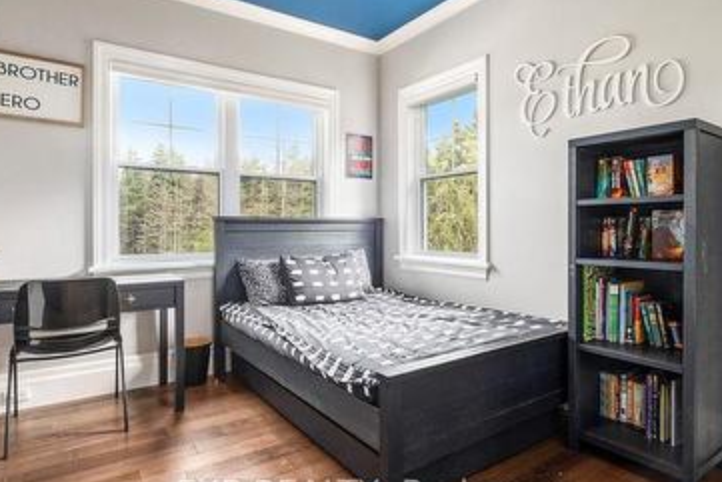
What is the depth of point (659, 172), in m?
2.07
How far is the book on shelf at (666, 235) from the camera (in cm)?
208.2
